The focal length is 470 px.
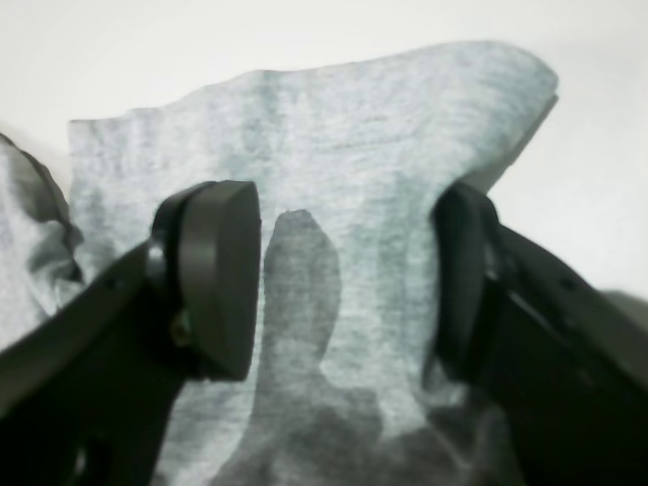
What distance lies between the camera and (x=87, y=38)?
0.20 meters

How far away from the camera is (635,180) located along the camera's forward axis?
0.11 m

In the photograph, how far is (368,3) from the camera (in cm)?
14.5

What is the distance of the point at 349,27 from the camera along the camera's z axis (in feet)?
0.48

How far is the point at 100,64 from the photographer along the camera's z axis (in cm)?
19.9

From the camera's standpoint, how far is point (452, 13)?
0.13 meters
